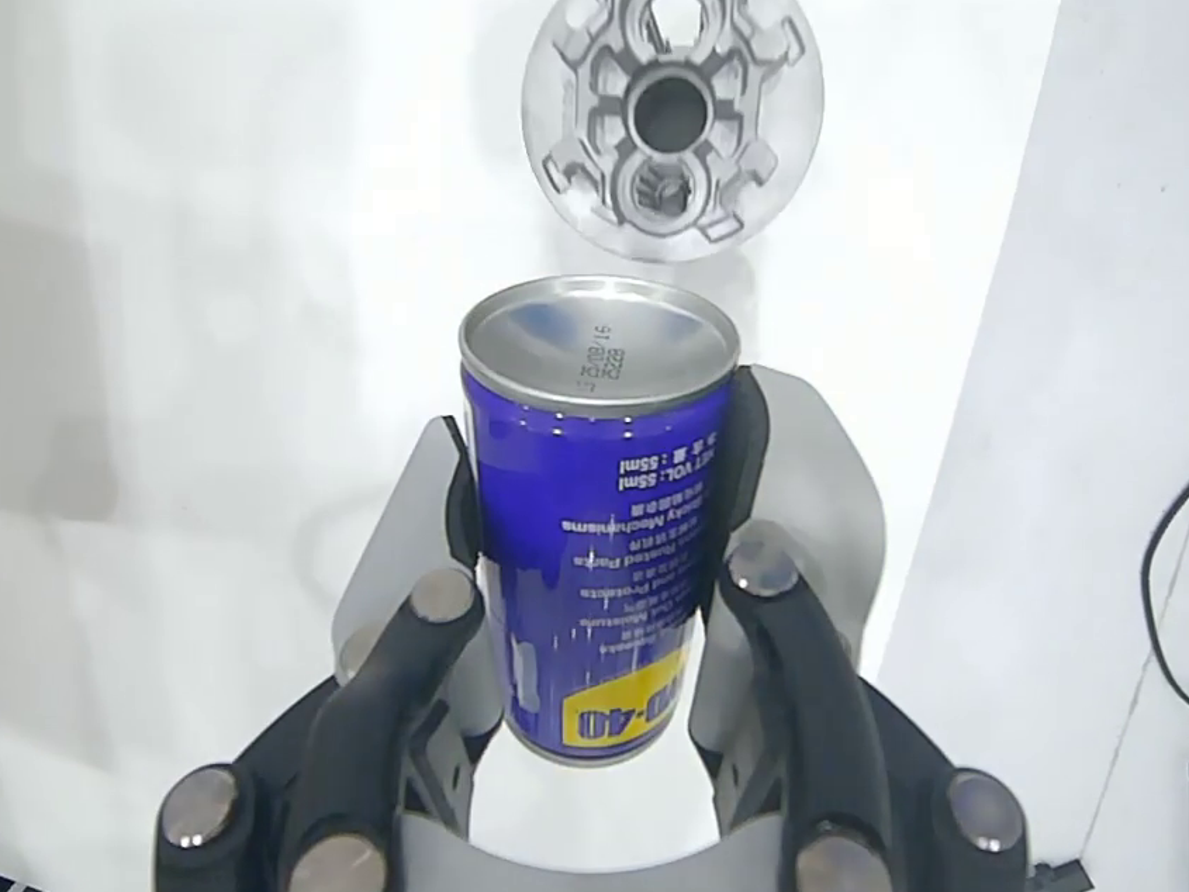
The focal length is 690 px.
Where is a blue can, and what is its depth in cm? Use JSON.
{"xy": [595, 384], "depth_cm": 9.4}
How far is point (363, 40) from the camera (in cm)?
18.7
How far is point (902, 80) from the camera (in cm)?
17.0
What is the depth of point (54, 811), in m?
0.300
